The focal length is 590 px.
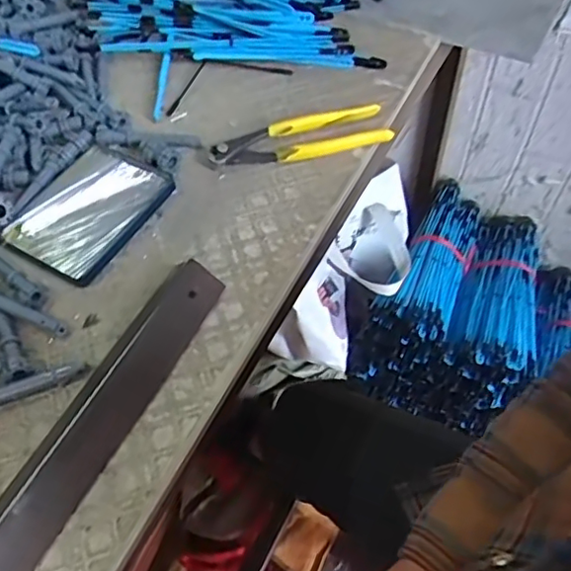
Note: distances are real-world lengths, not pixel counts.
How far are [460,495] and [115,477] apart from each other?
0.745ft

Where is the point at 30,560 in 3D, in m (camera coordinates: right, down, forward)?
(-0.152, 0.164, 0.352)

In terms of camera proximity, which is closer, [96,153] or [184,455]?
[184,455]

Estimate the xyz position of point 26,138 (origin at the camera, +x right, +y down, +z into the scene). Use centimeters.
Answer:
(-23.5, -13.3, 53.6)

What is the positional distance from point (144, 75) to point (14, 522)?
44.6 centimetres

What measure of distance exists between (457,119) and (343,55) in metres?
0.38

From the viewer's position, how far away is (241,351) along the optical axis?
434 mm

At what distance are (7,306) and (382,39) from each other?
45.9cm

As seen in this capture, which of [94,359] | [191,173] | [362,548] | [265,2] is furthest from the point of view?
[362,548]

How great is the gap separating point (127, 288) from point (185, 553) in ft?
2.33

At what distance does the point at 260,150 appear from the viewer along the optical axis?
0.54 m

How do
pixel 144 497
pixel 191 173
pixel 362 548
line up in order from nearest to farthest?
pixel 144 497 < pixel 191 173 < pixel 362 548

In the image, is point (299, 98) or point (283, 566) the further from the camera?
point (283, 566)

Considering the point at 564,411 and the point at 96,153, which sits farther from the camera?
the point at 96,153

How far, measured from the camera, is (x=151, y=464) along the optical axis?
0.39m

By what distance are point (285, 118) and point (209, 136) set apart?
0.07 meters

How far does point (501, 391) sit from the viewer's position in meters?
0.86

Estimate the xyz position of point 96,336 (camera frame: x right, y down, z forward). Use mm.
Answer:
(-142, 38, 445)

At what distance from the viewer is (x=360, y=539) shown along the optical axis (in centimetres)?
94.2

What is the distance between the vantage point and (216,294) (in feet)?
1.49

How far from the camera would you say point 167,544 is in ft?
3.31

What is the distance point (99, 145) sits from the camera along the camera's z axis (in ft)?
1.79

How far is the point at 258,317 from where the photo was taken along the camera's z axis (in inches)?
17.53
